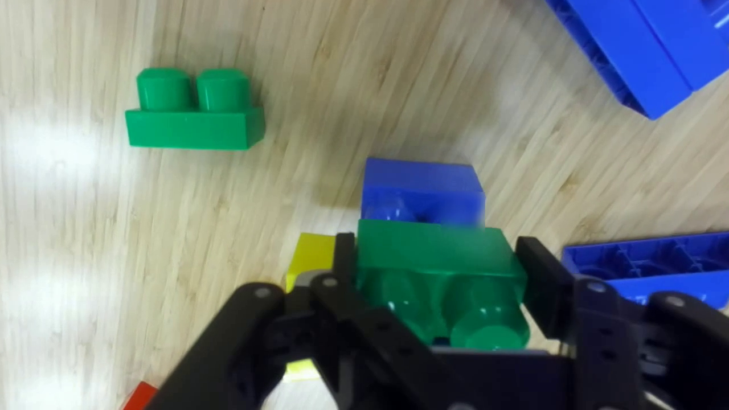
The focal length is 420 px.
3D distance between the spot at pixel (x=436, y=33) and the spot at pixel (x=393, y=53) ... 23 mm
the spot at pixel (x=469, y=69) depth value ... 220 mm
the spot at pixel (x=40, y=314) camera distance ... 317 mm
